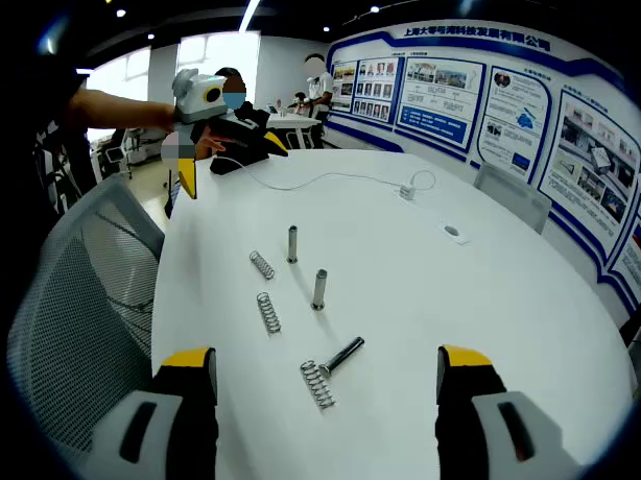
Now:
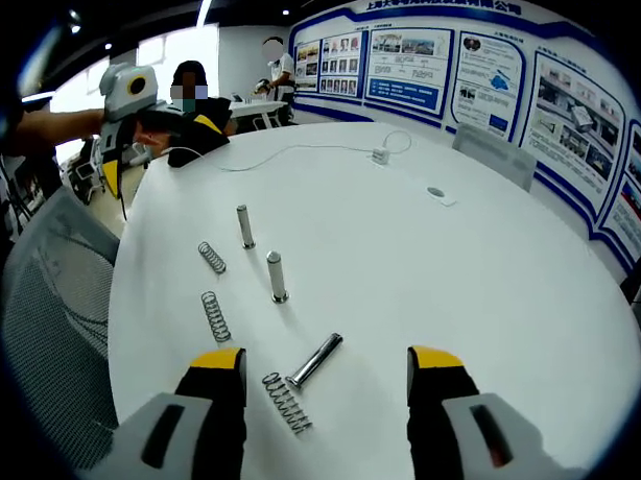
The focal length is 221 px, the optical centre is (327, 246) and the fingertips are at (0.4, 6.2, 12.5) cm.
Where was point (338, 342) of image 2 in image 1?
[361, 343]
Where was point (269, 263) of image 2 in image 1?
[318, 278]
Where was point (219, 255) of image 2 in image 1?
[269, 263]
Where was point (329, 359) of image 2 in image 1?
[353, 356]
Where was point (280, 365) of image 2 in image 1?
[315, 356]
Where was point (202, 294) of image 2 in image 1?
[257, 294]
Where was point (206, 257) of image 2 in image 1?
[256, 263]
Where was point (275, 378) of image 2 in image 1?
[311, 365]
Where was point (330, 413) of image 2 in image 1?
[351, 399]
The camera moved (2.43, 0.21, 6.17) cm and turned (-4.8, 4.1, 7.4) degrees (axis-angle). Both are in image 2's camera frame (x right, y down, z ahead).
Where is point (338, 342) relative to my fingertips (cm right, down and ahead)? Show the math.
In image 1: (361, 343)
Lens distortion: too large to triangulate
Depth by eye ≈ 17.3 cm
Right of the camera ≈ 0.9 cm
Down from the camera ≈ 8.0 cm
Offset = (right, down, depth) − fingertips = (0.9, 8.0, 17.3) − (0.4, 6.2, 12.5) = (0.5, 1.8, 4.8) cm
Would the fingertips close on that exact spot? no
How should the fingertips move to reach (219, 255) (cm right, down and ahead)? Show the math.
In image 1: (269, 263)
Lens distortion: too large to triangulate
Depth by eye ≈ 25.0 cm
Right of the camera ≈ -13.3 cm
Down from the camera ≈ 1.0 cm
Offset = (right, down, depth) − fingertips = (-13.3, 1.0, 25.0) − (0.4, 6.2, 12.5) = (-13.7, -5.2, 12.5) cm
Would the fingertips close on that exact spot? no
